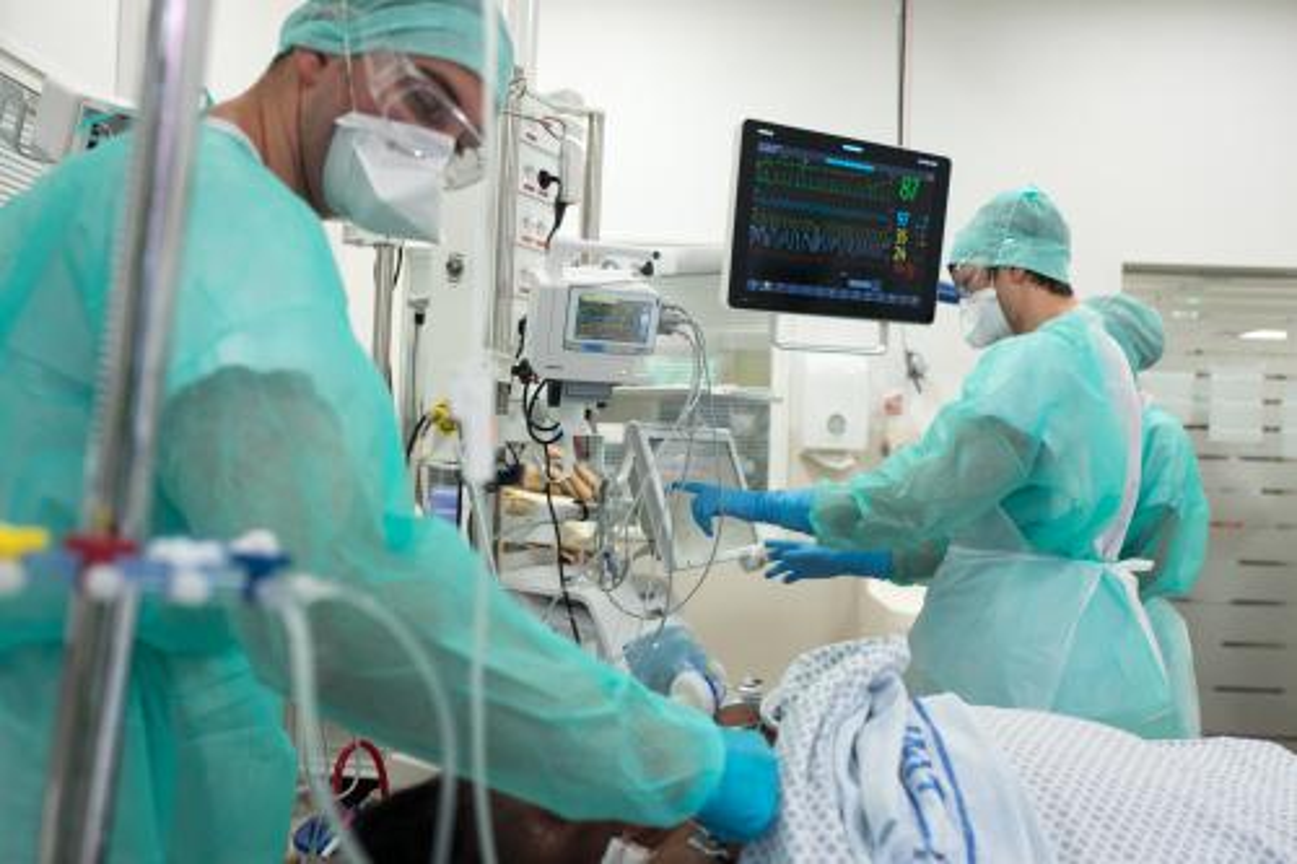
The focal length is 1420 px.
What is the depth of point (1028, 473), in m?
1.993
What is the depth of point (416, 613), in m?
1.185
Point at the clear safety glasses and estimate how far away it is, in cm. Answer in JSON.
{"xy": [421, 112], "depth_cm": 139.7}
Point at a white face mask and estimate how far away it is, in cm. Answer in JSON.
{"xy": [387, 175], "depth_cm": 139.1}
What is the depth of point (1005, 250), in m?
2.195
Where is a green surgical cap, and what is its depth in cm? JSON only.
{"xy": [1018, 234], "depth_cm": 219.4}
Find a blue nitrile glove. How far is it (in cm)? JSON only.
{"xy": [750, 507], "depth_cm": 235.6}
